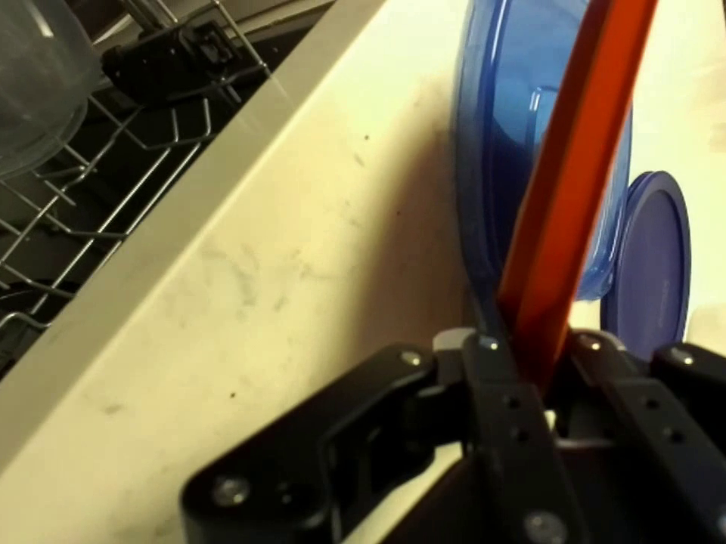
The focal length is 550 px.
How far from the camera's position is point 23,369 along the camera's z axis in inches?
6.36

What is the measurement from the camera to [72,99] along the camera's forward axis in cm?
42.0

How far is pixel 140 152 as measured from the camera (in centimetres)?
51.7

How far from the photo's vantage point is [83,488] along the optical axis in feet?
0.467

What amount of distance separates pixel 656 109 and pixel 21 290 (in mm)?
536

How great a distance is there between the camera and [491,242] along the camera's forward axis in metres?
0.231

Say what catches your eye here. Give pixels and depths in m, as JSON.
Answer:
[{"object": "red lid", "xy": [575, 180], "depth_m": 0.124}]

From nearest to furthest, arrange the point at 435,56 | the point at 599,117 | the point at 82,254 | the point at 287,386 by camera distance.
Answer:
1. the point at 599,117
2. the point at 287,386
3. the point at 435,56
4. the point at 82,254

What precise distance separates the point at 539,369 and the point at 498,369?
27mm

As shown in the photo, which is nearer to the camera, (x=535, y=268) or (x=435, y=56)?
(x=535, y=268)

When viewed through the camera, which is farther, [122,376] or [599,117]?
[122,376]

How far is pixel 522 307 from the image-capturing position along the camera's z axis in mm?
133

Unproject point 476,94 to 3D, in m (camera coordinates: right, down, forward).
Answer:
(0.047, -0.074, 0.226)

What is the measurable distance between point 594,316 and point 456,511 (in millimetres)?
336

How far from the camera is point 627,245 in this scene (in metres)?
0.402

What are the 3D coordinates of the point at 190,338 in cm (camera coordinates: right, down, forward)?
(-4.7, 1.9, 15.9)

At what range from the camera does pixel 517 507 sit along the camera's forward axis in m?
0.071

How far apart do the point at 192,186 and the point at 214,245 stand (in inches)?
1.30
